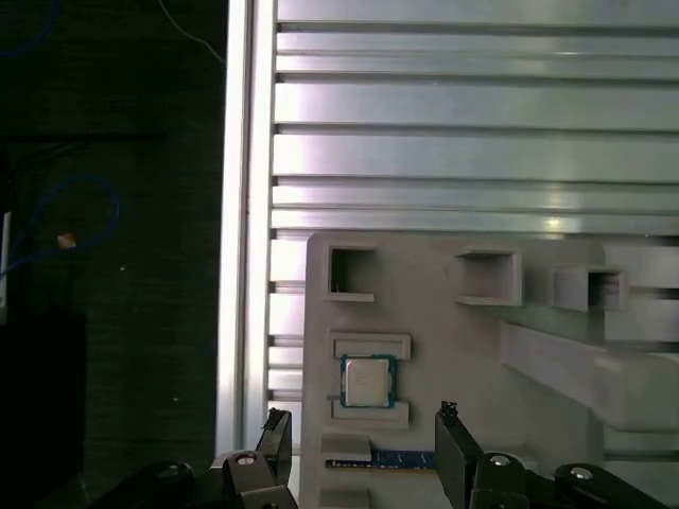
[INFO] the spot at pixel x=190, y=44 range from camera: 1198 mm
[INFO] the spot at pixel x=192, y=451 farther than the spot at pixel x=283, y=49 by: 827 mm
[INFO] viewer distance to the spot at pixel x=593, y=199: 315 mm
[INFO] the spot at pixel x=557, y=405 depth from viewpoint: 304 mm
[INFO] range to the spot at pixel x=152, y=198: 1179 mm
[INFO] distance camera to the spot at pixel x=34, y=288: 1169 mm
